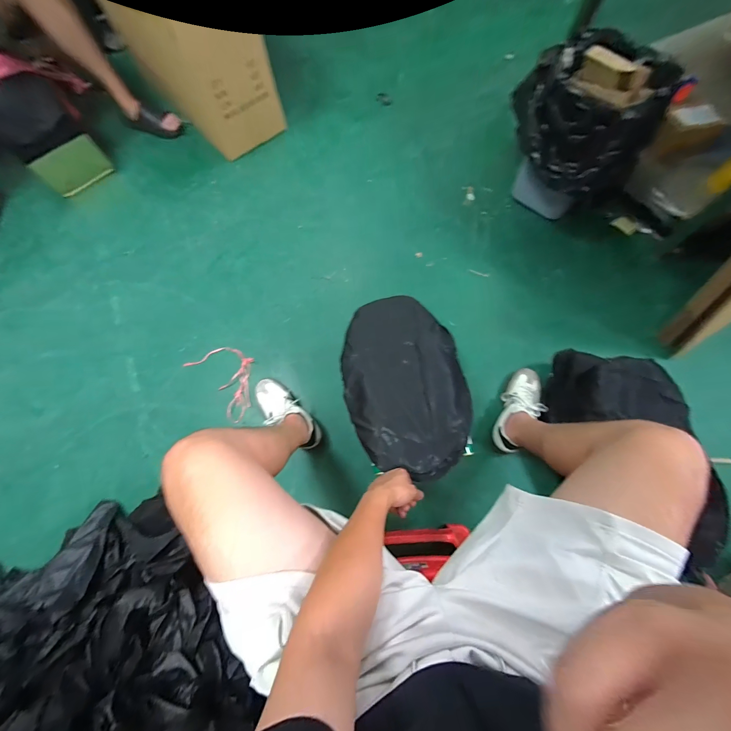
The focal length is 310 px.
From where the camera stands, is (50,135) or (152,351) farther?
(50,135)

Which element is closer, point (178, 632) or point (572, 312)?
point (178, 632)

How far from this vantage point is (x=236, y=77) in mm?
1117

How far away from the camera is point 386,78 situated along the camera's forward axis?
1491mm

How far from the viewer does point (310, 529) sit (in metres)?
0.479

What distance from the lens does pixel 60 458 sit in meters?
0.949

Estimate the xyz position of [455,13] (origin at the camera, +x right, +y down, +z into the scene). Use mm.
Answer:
(461, -1796, 1595)

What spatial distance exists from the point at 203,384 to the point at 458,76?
175.9 centimetres

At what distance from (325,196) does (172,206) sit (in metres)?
0.621

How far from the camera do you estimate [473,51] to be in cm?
149.6

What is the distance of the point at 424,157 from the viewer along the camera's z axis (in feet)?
4.267

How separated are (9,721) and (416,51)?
2665mm

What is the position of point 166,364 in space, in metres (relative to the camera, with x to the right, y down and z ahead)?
(-0.657, -0.002, 1.032)

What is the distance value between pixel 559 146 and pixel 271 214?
1.011m

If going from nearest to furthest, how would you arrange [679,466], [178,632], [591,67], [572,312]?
[679,466] < [178,632] < [591,67] < [572,312]

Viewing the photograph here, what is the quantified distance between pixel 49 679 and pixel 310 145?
5.984 ft

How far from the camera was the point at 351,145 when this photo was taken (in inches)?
52.59

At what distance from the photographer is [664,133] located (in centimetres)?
96.7

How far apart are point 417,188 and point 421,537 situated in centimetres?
124.0

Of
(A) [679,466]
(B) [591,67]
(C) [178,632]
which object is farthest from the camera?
(B) [591,67]

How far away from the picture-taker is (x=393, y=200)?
1250mm

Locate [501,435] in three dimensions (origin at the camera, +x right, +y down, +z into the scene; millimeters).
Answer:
(373, 191, 858)
